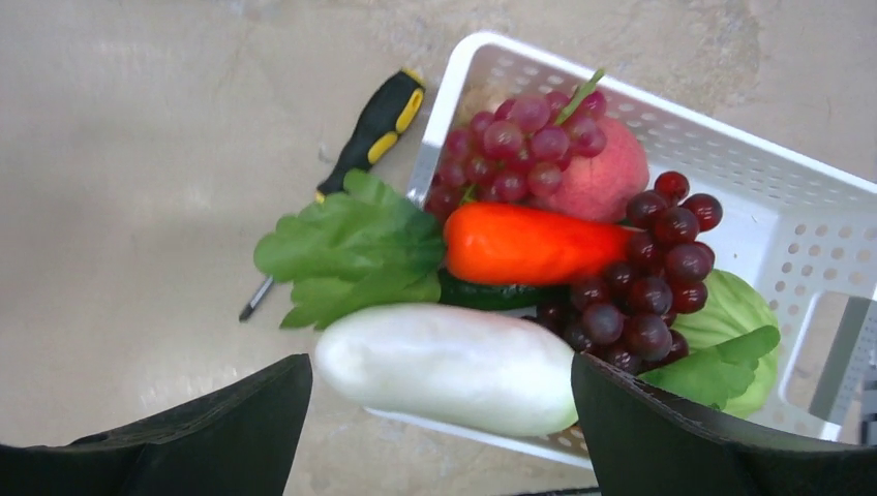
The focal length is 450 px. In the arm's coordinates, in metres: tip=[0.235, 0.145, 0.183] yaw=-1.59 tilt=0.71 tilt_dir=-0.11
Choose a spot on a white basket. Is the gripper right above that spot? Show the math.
White basket: at (745, 176)
Where the gripper would land: (430, 332)
Offset right in the picture ≈ 0.213 m
Offset up in the picture ≈ 0.080 m
Picture right, in the arm's axes = (cos(yaw), sin(yaw)) = (cos(-1.59), sin(-1.59)) = (-0.019, -1.000)
Picture up, in the arm's axes = (-sin(yaw), cos(yaw)) = (1.000, -0.019)
Move = offset right * picture right + offset up * picture up = 0.213 * (-0.019, -1.000) + 0.080 * (1.000, -0.019) = (0.076, -0.215) m
Goal = tip + move = (0.235, 0.145) + (0.076, -0.215) = (0.311, -0.070) m
Length of the move = sqrt(0.076^2 + (-0.215)^2) = 0.228 m
Lined up (within 0.02 m)? 0.228 >= 0.02, so no
